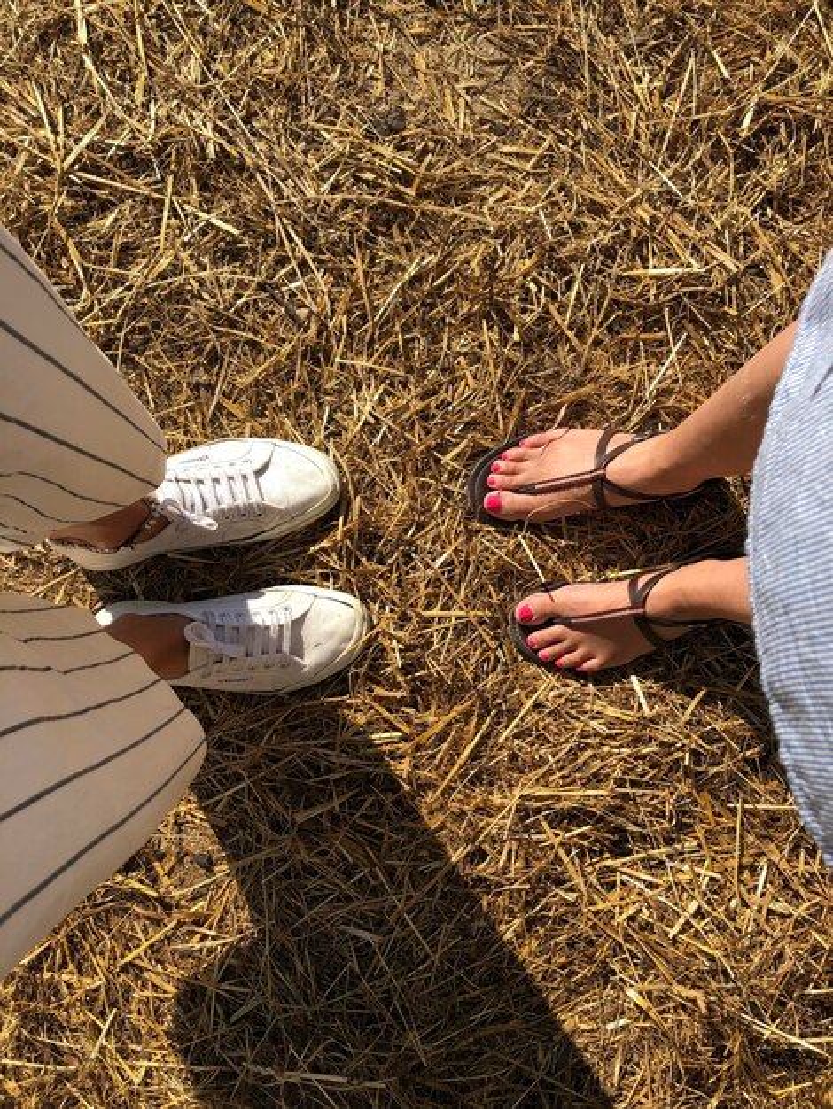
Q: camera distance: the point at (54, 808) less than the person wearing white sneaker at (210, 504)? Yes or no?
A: yes
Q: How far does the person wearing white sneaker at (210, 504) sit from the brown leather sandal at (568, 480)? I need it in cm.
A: approx. 31.6 cm
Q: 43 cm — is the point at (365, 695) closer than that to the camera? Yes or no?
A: no
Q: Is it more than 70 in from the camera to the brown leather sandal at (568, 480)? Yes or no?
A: no
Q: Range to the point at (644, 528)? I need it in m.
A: approx. 1.066 m
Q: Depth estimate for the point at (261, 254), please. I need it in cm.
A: approx. 107.8 cm
